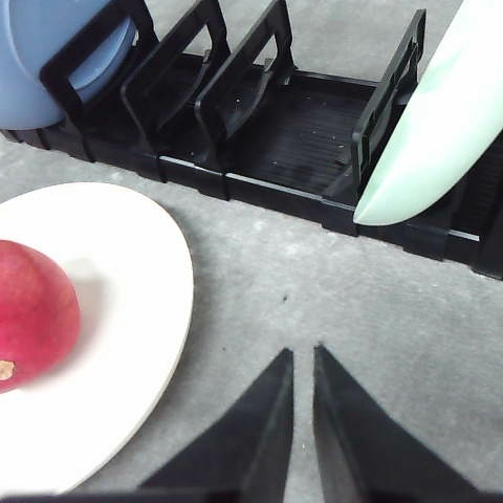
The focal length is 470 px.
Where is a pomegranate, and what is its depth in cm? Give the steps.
Pixel: (19, 308)
Opposite edges: (18, 244), (18, 386)
Size in pixels = 386 - 244 = 142 px
Physical size: about 7.1 cm
Depth = focal length * physical size / size in pixels = 470 * 7.1 / 142 = 23.5 cm
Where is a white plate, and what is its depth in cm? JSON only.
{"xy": [38, 437], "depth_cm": 24.6}
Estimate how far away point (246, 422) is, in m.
0.09
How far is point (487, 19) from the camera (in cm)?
12.8
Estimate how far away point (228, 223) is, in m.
0.30
